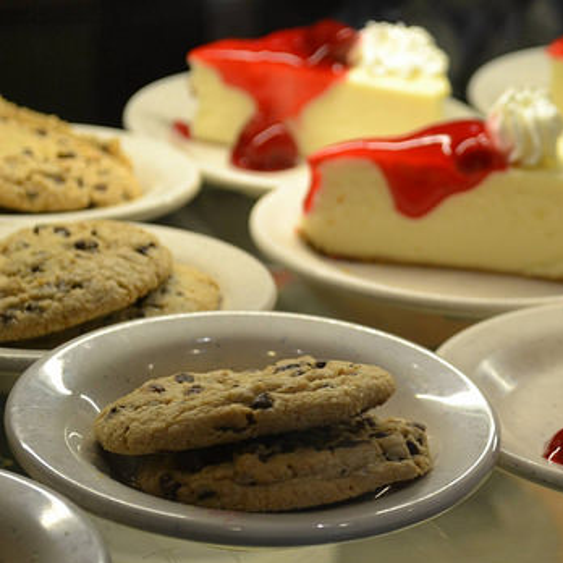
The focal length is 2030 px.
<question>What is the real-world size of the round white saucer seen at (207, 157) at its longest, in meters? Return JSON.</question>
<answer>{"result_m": 0.160}</answer>
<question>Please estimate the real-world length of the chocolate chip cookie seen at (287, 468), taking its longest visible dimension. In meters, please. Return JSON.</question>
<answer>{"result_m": 0.086}</answer>
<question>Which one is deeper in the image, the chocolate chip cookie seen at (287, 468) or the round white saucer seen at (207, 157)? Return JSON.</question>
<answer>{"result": "round white saucer"}</answer>
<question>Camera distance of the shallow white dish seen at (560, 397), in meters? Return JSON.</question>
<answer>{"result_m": 0.684}</answer>
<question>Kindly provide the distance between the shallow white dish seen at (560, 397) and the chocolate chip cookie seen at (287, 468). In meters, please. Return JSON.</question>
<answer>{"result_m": 0.139}</answer>
